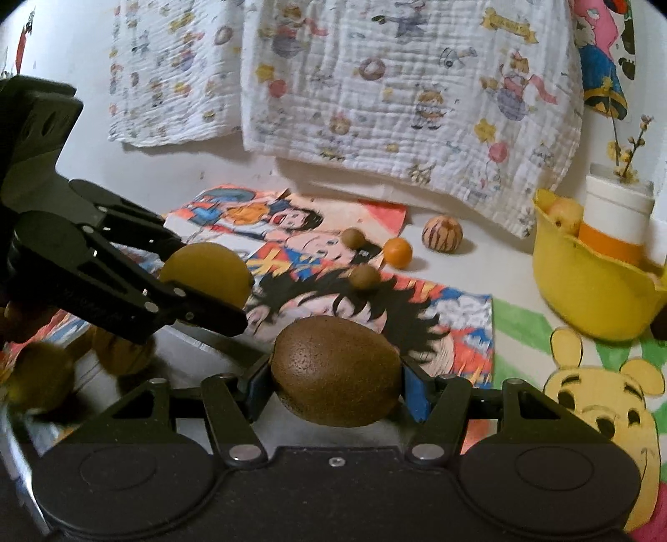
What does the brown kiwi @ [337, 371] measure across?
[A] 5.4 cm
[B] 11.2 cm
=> [A] 5.4 cm
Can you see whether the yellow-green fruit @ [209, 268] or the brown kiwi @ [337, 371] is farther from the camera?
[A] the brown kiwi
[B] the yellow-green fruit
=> [B] the yellow-green fruit
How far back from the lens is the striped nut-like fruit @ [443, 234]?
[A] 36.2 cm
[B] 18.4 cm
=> [A] 36.2 cm
